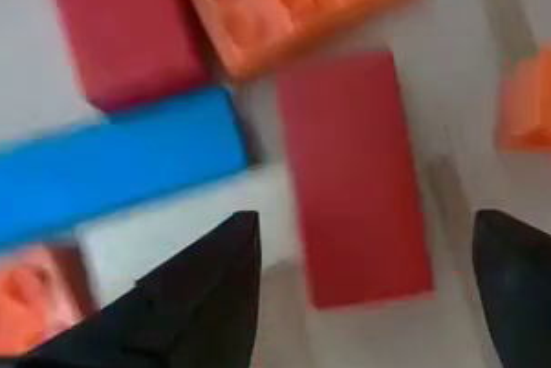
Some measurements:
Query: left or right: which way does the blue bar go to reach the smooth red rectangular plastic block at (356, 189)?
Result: right
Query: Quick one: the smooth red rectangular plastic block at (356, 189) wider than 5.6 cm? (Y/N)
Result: N
